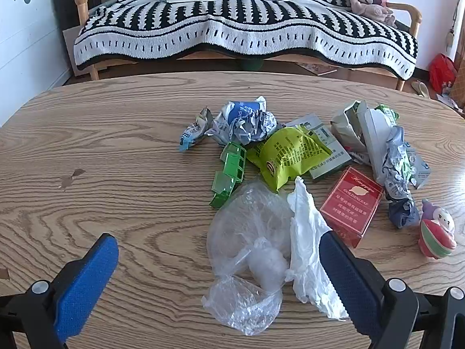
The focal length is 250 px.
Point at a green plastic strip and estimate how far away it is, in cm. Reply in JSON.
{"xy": [229, 173], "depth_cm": 25.2}
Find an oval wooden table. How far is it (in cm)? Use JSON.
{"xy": [94, 161], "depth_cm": 31.2}
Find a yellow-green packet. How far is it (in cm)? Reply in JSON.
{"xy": [291, 153], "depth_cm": 25.7}
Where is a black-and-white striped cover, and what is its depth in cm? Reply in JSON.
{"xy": [247, 11], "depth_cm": 85.0}
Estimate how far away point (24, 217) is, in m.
0.243
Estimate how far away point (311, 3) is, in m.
1.111
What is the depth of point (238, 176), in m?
0.261
